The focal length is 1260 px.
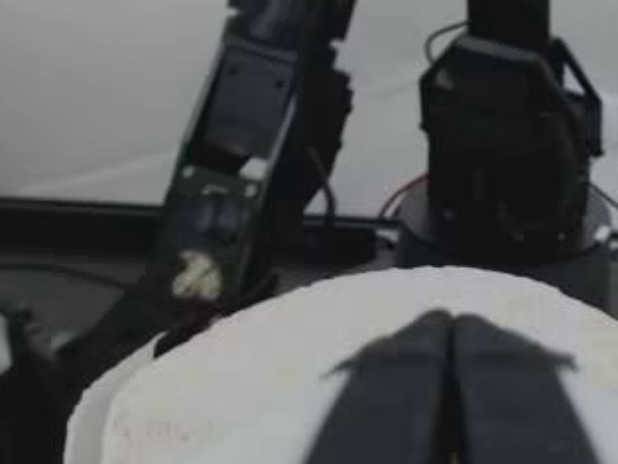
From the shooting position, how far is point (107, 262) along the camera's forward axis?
0.812 m

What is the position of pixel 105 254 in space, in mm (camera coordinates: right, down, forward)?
(-129, 15, 823)

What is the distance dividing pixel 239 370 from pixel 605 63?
0.646 metres

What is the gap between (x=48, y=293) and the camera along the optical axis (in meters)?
0.779

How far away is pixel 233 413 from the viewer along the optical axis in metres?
0.251

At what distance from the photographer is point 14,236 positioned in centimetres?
84.9

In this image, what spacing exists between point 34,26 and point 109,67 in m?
0.053

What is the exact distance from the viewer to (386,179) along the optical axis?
2.991ft

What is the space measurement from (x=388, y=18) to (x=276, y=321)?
0.591 metres

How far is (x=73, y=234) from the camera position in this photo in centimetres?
84.2

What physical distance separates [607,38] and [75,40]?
0.355 m

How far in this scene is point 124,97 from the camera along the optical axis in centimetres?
87.9

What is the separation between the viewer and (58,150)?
0.900 m

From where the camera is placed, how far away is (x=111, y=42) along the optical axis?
85.9cm

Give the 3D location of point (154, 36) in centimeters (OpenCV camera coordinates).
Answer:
(-10.1, -12.9, 85.6)

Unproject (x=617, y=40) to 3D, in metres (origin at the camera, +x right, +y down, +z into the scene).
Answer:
(0.209, -0.131, 0.843)
